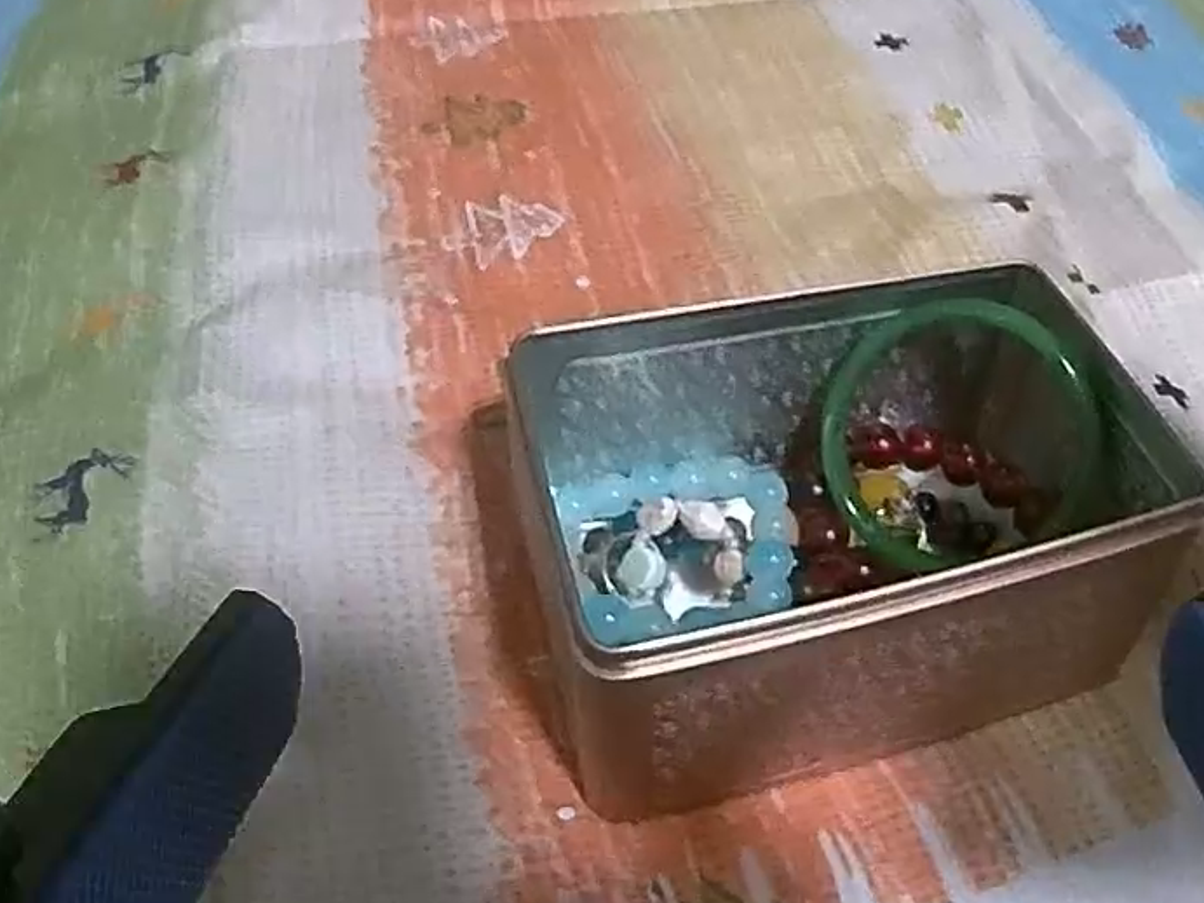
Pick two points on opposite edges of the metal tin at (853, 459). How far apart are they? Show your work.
True size ~ 11.4 cm
Edges: (821, 292), (910, 747)
Apparent size = sqrt((910 - 821)**2 + (747 - 292)**2) = 464 px
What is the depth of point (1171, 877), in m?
0.21
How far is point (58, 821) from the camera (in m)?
0.07
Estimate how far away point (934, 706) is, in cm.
22.9
